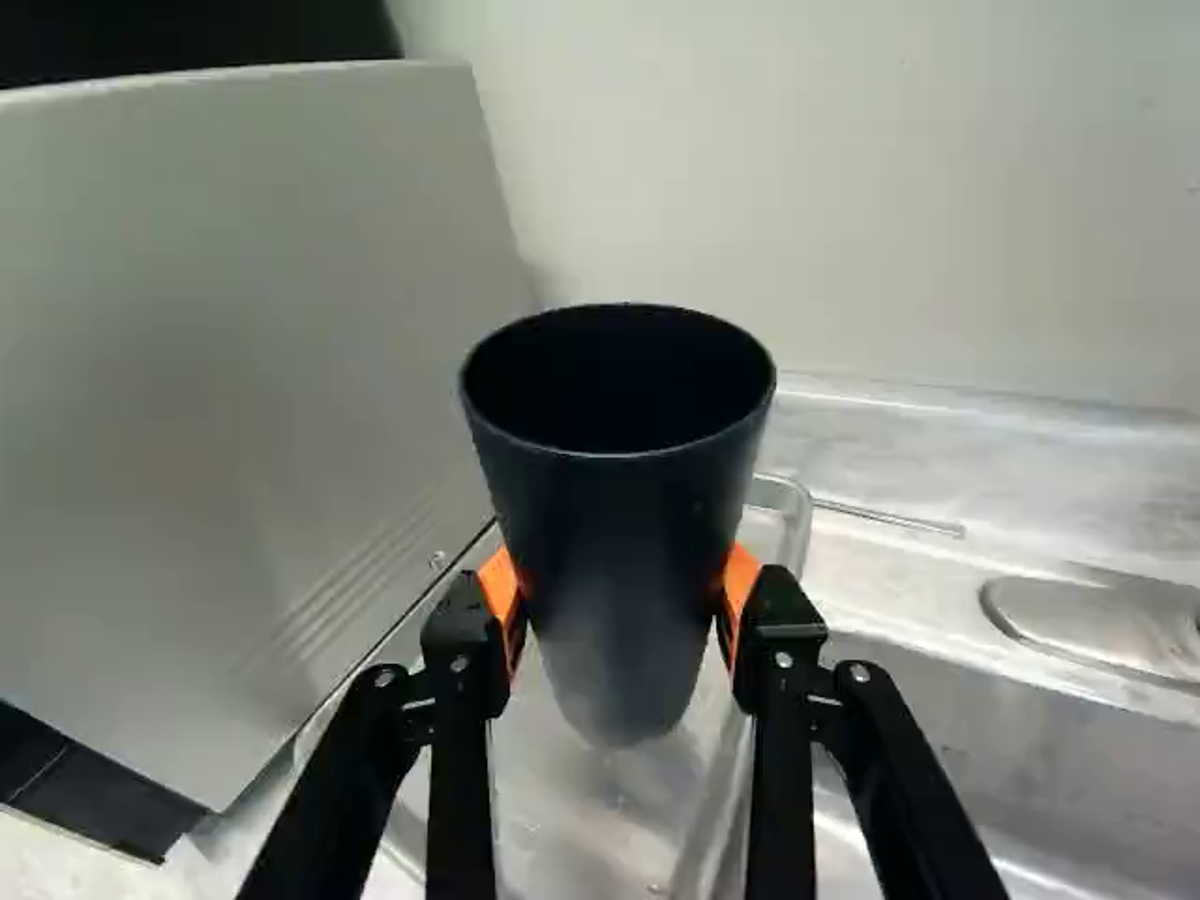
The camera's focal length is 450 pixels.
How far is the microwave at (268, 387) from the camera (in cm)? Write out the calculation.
Actual span ~ 34.1 cm
Edge pixels: (268, 68), (268, 760)
Apparent span = 760 - 68 = 692 px
Depth = focal length * actual span / apparent span = 450 * 34.1 / 692 = 22.2 cm
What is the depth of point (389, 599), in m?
0.30
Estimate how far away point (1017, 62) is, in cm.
22.1
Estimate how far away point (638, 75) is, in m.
0.30
